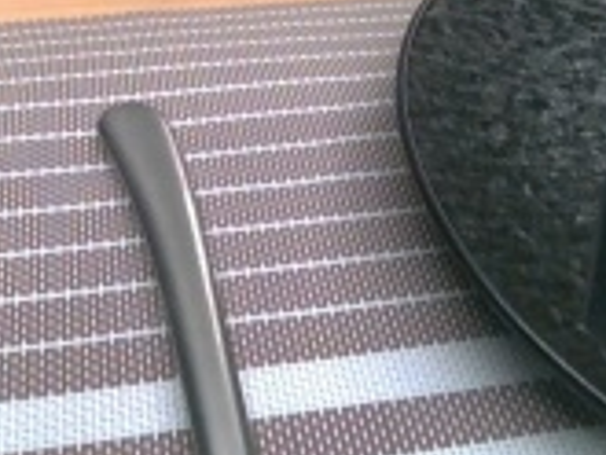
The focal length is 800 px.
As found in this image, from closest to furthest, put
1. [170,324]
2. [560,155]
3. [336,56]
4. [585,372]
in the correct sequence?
[585,372]
[170,324]
[560,155]
[336,56]

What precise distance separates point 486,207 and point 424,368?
0.121 ft

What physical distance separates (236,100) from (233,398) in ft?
0.305

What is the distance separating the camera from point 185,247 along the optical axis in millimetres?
182

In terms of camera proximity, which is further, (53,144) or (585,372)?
(53,144)

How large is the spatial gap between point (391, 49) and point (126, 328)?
12.3 centimetres

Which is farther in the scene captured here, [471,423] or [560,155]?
[560,155]

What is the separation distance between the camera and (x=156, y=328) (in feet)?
0.567

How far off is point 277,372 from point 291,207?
0.150 ft

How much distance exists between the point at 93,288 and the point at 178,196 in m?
0.030

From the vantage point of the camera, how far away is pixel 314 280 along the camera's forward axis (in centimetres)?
18.5

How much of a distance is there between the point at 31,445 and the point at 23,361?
1.9 centimetres

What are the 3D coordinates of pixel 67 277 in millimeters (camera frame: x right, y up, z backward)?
(-54, -11, -179)

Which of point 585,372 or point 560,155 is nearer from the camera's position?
point 585,372

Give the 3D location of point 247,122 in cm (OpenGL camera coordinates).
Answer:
(-1.6, 2.9, -21.6)

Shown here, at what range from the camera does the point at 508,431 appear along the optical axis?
0.167m

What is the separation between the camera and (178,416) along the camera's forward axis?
6.34 inches

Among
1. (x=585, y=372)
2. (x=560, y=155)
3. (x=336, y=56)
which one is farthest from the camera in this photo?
(x=336, y=56)

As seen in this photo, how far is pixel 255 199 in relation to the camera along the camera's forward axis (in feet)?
0.653

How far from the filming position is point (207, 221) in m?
0.193

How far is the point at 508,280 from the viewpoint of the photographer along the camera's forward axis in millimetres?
163

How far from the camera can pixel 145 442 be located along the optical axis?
0.156 m

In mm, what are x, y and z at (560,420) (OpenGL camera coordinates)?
(50, -38, -170)
